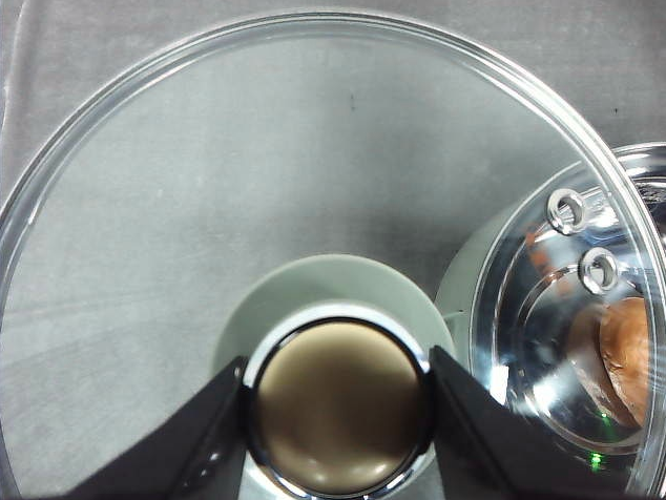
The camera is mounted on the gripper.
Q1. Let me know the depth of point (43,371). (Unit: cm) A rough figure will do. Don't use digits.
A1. forty-one centimetres

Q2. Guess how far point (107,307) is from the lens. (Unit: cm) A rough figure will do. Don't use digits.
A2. forty-two centimetres

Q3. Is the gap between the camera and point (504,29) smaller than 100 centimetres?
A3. yes

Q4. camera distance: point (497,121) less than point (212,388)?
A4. no

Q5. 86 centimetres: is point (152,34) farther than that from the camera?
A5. no

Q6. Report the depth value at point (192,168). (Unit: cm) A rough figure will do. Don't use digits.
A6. forty-four centimetres

